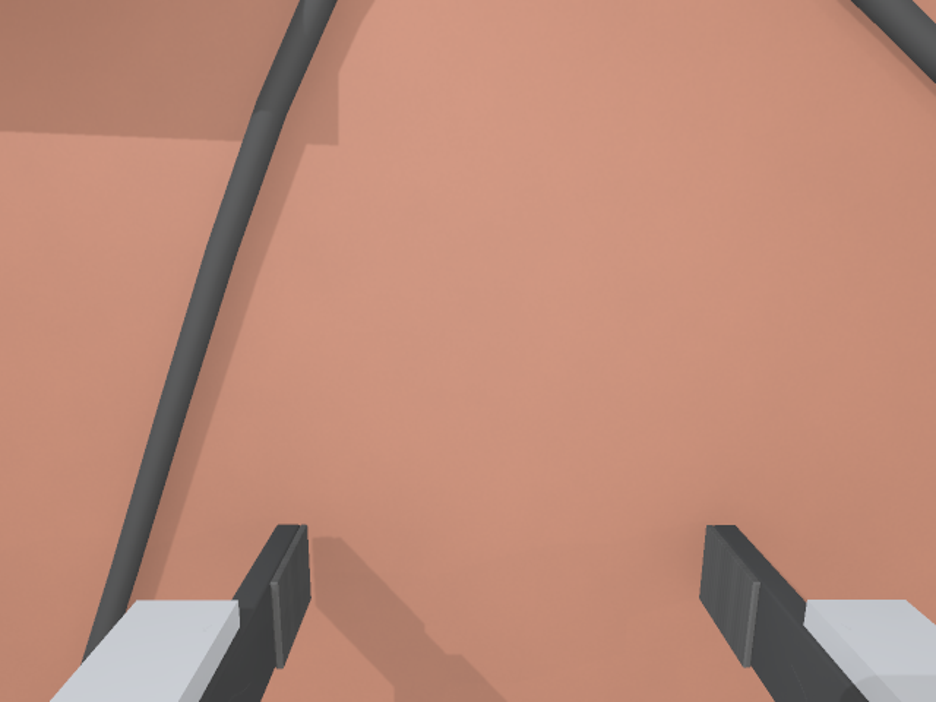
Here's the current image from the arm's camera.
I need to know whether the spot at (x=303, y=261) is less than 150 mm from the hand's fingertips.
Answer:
Yes.
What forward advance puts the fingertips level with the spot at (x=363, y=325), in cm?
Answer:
Roughly 0.5 cm.
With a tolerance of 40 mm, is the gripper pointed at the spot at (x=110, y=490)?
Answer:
No.
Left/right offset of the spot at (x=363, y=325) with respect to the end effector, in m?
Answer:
Roughly 0.029 m to the left for the spot at (x=363, y=325).
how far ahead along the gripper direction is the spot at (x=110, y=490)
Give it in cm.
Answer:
The spot at (x=110, y=490): 0.8 cm.
